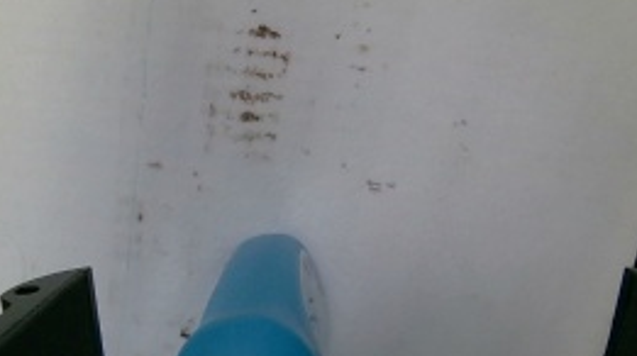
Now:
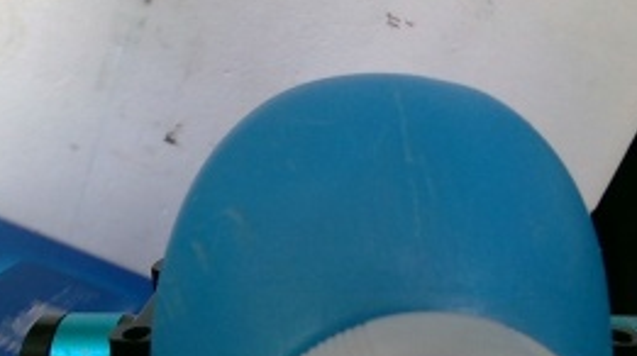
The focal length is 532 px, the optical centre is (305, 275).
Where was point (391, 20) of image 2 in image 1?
[372, 186]
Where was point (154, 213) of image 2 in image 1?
out of view
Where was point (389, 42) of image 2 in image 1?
[374, 206]
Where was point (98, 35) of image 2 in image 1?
[102, 257]
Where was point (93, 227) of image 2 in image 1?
out of view
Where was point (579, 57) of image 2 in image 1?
[567, 179]
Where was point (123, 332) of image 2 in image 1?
on the gripper
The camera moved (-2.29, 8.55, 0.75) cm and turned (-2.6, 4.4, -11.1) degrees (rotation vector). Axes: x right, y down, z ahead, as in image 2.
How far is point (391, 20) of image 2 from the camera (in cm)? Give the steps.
Match in image 1: (372, 186)
Lens distortion: small
Without the rotation = (372, 186) rotated by (2.6, -4.4, 11.1) degrees = (350, 173)
Disparity in y = 173 − 20 = 153 px
Pixels from centre = 173 − 275 = -102 px
Depth = (focal length × move down − pixels from centre × move ahead) / disparity = (532 × 8.55 − (-102) × 0.75) / 153 = (4548.6 − (-76.5)) / 153 = 4625.1 / 153 = 30.2 cm
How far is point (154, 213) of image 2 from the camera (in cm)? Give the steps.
Match in image 1: out of view, so can't triangulate
Estimated depth ≈ 32.7 cm
